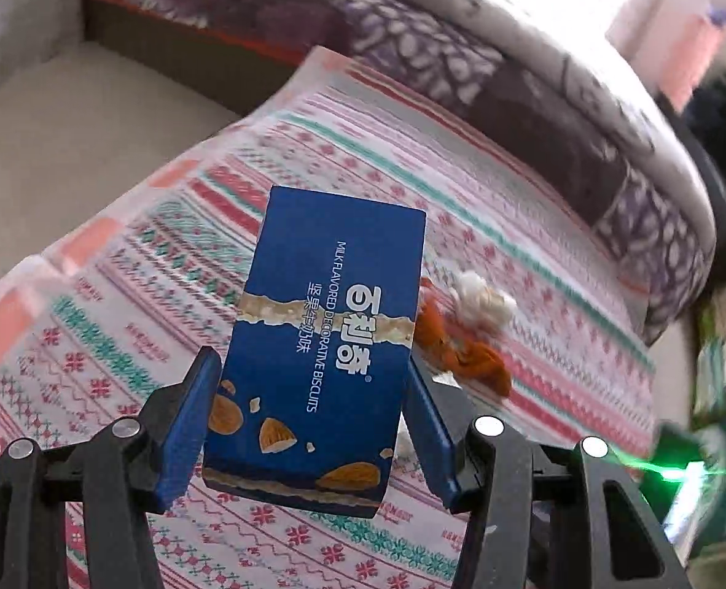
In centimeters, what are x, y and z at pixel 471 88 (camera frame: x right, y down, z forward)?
(16.7, -29.0, 47.5)

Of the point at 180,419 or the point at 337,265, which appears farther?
the point at 337,265

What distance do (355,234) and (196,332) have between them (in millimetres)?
183

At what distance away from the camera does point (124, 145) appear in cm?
63.7

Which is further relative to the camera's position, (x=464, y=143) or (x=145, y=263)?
(x=464, y=143)

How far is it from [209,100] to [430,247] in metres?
0.705

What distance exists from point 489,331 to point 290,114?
1.045 ft

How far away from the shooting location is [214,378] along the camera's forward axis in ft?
0.338

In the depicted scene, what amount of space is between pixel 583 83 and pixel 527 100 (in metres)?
0.131

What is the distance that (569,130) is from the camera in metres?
0.463

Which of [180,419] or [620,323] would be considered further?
[620,323]

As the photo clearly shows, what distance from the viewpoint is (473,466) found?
0.075 meters

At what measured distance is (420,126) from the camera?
457mm

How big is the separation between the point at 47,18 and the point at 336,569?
1.321 meters

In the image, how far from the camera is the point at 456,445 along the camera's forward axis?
3.13 inches

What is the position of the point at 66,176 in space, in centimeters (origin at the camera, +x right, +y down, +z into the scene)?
(-58.7, -22.9, 55.9)

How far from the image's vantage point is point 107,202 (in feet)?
1.887

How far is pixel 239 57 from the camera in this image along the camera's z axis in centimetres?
59.5

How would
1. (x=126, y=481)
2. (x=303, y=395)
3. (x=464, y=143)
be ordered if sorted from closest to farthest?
(x=126, y=481) < (x=303, y=395) < (x=464, y=143)

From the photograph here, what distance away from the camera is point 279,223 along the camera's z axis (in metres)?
0.120

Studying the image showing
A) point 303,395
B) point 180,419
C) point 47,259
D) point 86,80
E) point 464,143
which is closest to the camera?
point 180,419

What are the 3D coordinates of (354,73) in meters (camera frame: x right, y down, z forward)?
(-0.003, -0.315, 0.479)

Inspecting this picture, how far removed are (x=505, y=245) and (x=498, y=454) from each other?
353 mm
